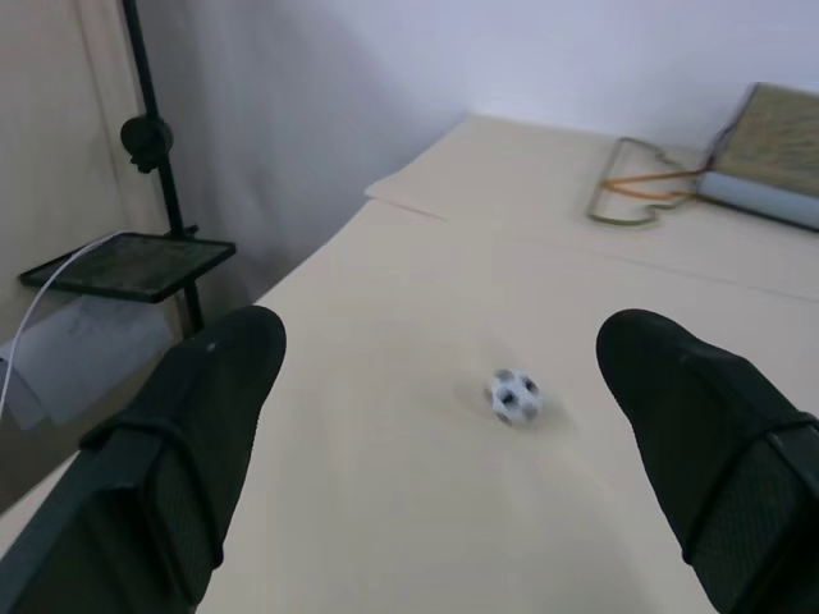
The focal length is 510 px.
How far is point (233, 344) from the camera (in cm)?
8.4
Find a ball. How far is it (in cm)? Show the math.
Location: (516, 395)
Endpoints: (492, 397), (543, 397)
Span in the image = 543 − 492 = 51 px
Real span ≈ 2.2 cm
Depth = focal length × real span / span in the image = 510 × 2.2 / 51 = 22.0 cm
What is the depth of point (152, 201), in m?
0.777
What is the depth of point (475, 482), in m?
0.184
